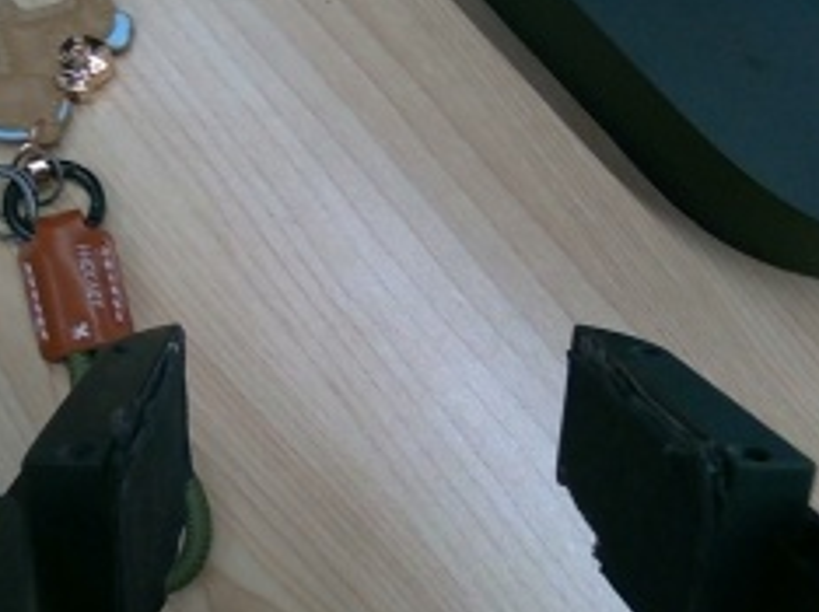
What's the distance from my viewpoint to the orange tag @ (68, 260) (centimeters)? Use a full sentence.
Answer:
Looking through the camera, the orange tag @ (68, 260) is about 19.9 centimeters away.
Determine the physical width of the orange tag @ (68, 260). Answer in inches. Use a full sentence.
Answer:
From the image, the width of the orange tag @ (68, 260) is estimated at 1.0 inches.
